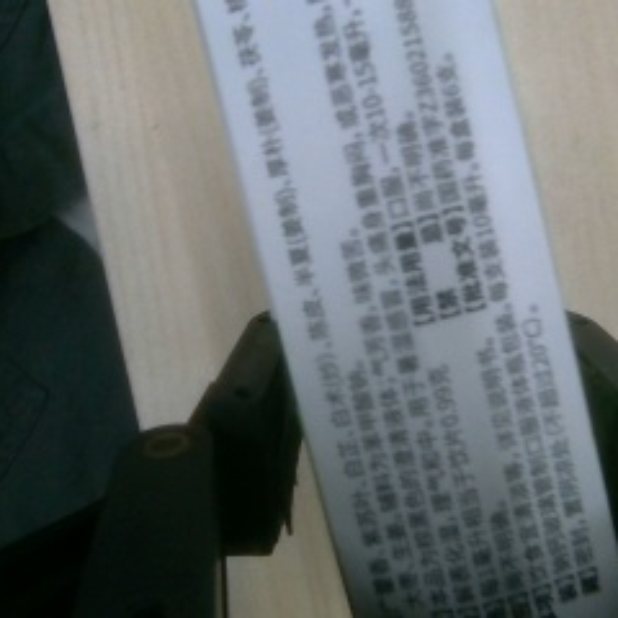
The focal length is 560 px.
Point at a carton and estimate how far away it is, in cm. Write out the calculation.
Pixel: (400, 258)
Opposite edges: (281, 340), (553, 274)
Apparent size = √((553 − 281)² + (340 − 274)²) = 280 px
Actual size ≈ 2.7 cm
Depth = focal length × actual size ÷ apparent size = 560 × 2.7 ÷ 280 = 5.4 cm
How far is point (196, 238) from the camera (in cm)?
14.5
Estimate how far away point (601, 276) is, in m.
0.144
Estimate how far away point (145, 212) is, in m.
0.144
